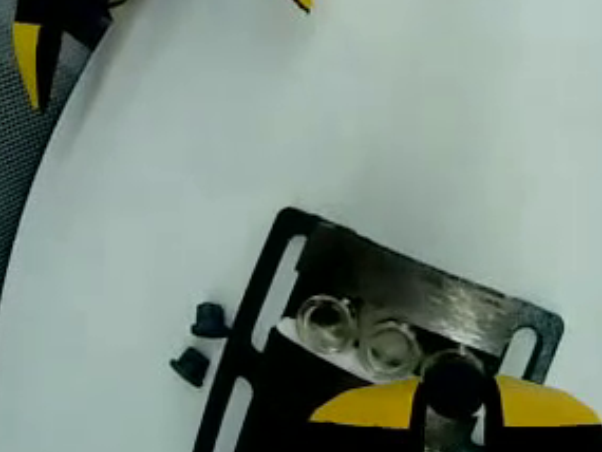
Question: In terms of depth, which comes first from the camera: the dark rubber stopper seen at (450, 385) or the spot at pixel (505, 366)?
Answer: The dark rubber stopper seen at (450, 385)

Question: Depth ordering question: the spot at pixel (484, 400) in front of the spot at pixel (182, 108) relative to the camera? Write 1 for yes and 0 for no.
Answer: 1

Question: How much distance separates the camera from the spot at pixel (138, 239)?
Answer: 235 mm

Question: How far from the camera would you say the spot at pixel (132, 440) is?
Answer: 224 mm

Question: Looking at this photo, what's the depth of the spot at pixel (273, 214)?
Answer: 214 mm

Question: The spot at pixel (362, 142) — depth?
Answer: 207 mm

